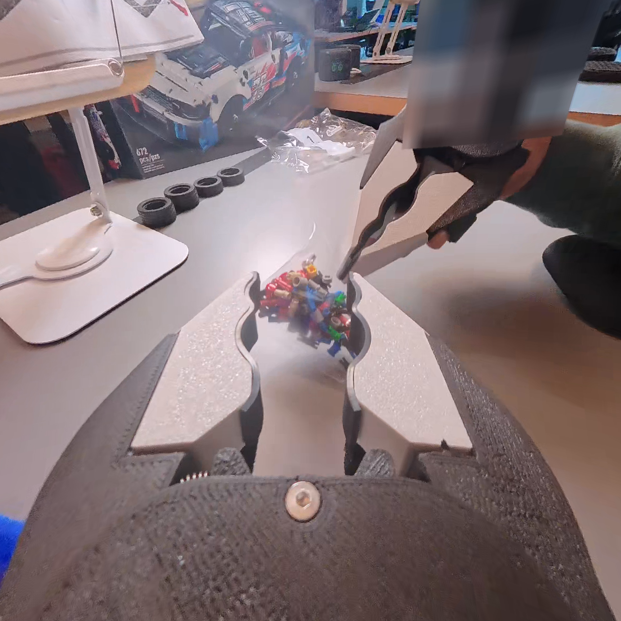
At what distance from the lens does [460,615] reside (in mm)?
41

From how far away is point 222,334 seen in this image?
3.66 inches

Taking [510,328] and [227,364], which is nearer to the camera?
[227,364]

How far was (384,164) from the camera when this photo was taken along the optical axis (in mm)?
202

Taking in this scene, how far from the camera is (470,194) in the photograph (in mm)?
181

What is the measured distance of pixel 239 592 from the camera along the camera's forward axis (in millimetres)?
42

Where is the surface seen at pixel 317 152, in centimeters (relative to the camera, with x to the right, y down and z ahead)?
(1.1, -28.6, 51.6)

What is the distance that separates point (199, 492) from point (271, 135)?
0.656 meters

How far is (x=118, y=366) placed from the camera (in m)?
0.225

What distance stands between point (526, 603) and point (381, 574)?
0.77 inches

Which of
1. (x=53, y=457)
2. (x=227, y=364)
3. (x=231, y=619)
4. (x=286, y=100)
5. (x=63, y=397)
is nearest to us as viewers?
(x=231, y=619)

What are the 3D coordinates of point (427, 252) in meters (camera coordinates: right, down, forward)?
(0.128, -0.065, 0.323)

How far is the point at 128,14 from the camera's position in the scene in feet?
0.868

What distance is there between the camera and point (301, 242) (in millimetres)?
341

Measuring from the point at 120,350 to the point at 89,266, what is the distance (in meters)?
0.130

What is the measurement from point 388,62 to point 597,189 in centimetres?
103.0

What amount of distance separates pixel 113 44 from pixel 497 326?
16.53 inches

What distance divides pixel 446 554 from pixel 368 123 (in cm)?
76.3

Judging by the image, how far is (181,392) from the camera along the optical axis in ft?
0.243

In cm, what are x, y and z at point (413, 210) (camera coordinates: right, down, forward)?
(6.8, -6.7, 19.2)

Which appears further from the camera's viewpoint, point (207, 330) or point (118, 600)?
point (207, 330)

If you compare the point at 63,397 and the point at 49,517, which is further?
the point at 63,397

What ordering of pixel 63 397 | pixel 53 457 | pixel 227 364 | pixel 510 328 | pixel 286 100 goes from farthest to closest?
1. pixel 286 100
2. pixel 510 328
3. pixel 63 397
4. pixel 53 457
5. pixel 227 364
